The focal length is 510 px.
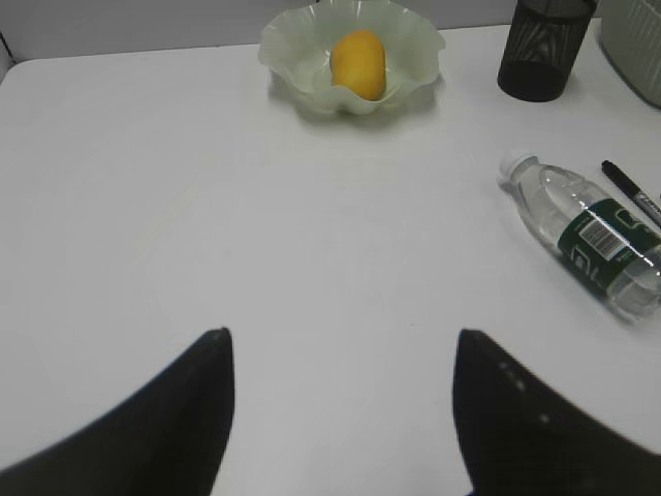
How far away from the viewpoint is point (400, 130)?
1.825 feet

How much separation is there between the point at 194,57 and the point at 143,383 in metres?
0.444

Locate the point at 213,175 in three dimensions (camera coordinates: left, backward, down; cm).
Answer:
(11.7, -50.7, -5.5)

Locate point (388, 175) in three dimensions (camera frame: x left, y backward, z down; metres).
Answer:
(-0.058, -0.508, -0.055)

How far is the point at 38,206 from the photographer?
477 millimetres

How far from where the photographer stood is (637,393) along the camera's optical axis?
0.359 meters

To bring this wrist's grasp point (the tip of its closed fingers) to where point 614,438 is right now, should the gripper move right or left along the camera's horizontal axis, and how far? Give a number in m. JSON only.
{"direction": "right", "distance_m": 0.039}

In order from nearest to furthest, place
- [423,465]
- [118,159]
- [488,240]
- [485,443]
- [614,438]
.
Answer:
[614,438]
[485,443]
[423,465]
[488,240]
[118,159]

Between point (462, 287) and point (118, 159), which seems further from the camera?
point (118, 159)

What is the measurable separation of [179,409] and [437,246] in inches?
14.97

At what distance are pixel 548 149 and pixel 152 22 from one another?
495 millimetres

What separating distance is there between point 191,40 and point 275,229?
1.136 ft

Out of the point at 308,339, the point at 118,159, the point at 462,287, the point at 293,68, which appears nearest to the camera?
the point at 308,339

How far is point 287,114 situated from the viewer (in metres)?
0.575

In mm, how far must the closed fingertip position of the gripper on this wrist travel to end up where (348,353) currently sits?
264

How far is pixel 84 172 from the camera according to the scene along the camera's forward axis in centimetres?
50.9

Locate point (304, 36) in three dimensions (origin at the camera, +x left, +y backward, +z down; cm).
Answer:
(3.3, -63.0, -23.9)

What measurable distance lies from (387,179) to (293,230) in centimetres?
11.3

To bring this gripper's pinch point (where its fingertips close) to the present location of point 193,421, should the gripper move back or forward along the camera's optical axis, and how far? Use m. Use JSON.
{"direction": "back", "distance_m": 0.028}

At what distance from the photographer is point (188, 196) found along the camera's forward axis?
1.595 feet

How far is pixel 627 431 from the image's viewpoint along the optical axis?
0.341 metres

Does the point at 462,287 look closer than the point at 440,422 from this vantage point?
No

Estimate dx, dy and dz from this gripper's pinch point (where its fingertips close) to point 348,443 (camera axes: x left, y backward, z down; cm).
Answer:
(-0.9, -21.5, 10.5)

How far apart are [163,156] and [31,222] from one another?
13.5 centimetres

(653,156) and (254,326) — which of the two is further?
(653,156)

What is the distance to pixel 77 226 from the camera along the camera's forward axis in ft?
1.507

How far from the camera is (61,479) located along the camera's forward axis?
0.207 ft
